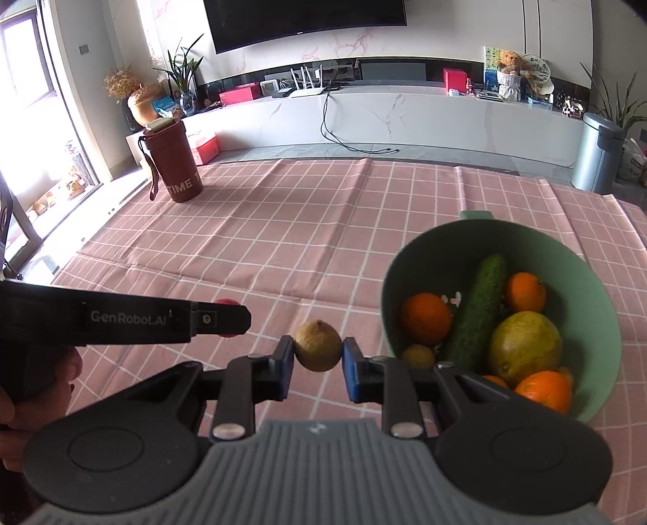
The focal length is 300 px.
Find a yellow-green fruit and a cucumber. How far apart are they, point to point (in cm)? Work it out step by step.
Yellow-green fruit: pixel (318, 341), depth ≈ 13.3 cm
Cucumber: pixel (477, 316), depth ≈ 21.2 cm
Difference across the image ≈ 12.3 cm
Depth difference = 21.2 − 13.3 = 7.9 cm
Total distance = √(difference across the image² + depth difference²) = √(12.3² + 7.9²) = 14.6 cm
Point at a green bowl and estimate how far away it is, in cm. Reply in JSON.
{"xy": [439, 263], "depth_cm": 25.1}
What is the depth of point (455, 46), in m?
1.204
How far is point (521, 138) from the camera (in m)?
1.244
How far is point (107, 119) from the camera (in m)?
1.866
